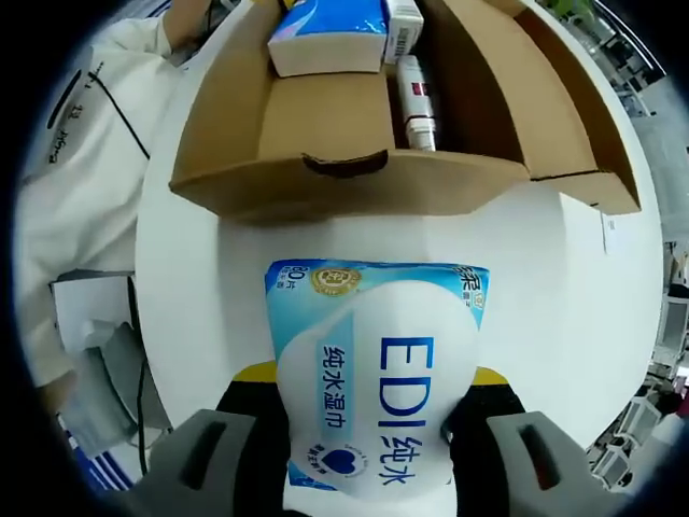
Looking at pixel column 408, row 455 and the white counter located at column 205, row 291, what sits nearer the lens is pixel column 408, row 455.
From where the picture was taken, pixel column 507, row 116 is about 7.2 centimetres away.
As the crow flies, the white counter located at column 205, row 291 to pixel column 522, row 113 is 25.0 centimetres.
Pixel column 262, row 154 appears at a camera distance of 15.6 centimetres.
